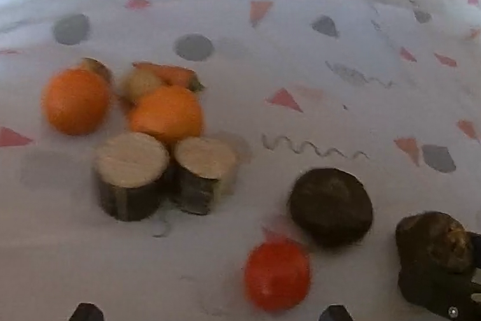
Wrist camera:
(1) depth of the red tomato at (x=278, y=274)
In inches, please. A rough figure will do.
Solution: 6
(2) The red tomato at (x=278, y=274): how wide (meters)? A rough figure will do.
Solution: 0.03
